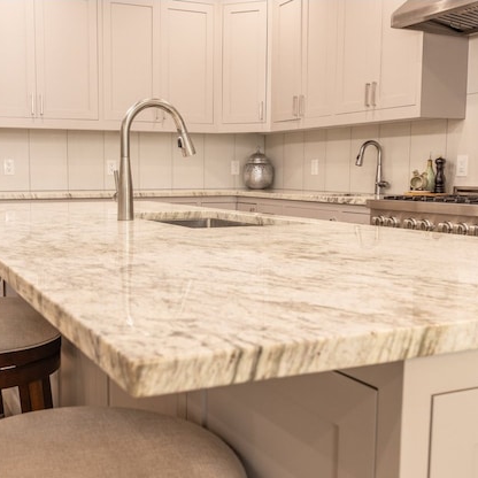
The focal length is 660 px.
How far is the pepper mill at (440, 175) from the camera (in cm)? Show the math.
Edge pixels: (440, 156), (439, 193)
Actual size ~ 21.6 cm
Apparent size = sqrt((440 - 439)**2 + (193 - 156)**2) = 37 px
Distance from the camera = focal length * actual size / apparent size = 660 * 21.6 / 37 = 385.3 cm
